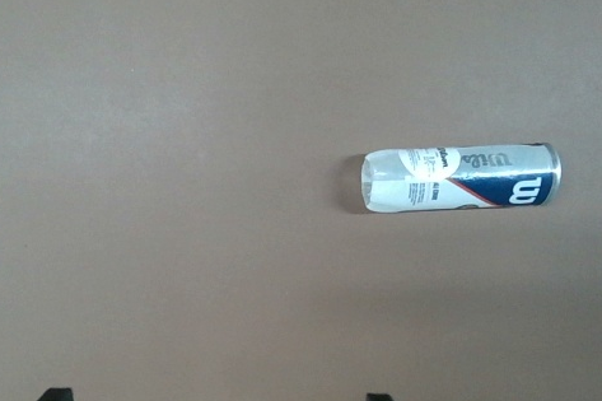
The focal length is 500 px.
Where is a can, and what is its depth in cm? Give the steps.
Pixel: (461, 178)
Edges: (360, 182), (561, 174)
Size in the image = sqrt((561 - 360)^2 + (182 - 174)^2) = 201 px
Physical size: about 22.5 cm
Distance = focal length * physical size / size in the image = 500 * 22.5 / 201 = 56.0 cm
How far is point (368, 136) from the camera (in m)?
0.628
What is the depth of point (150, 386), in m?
0.684
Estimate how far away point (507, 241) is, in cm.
64.3
